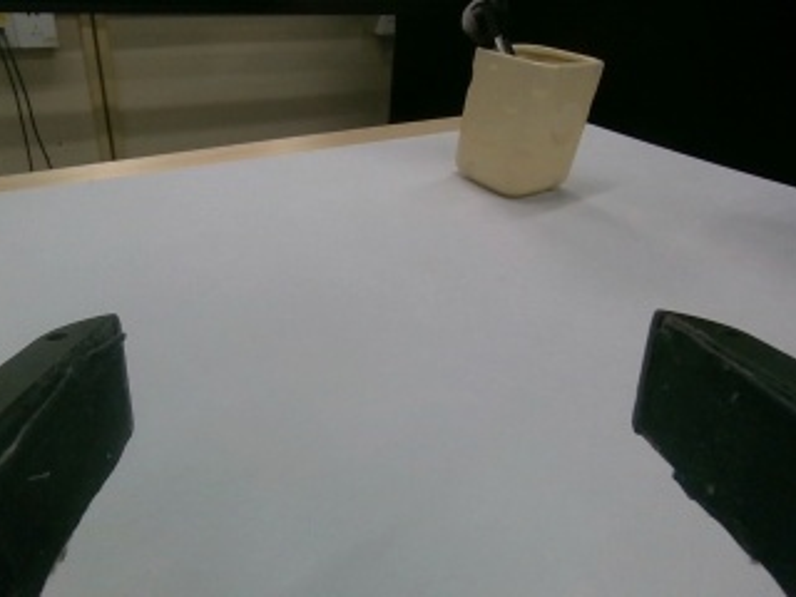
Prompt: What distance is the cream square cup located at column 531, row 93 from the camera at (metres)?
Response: Roughly 0.410 metres.

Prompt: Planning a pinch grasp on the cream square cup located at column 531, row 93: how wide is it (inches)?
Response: About 3.8 inches across.

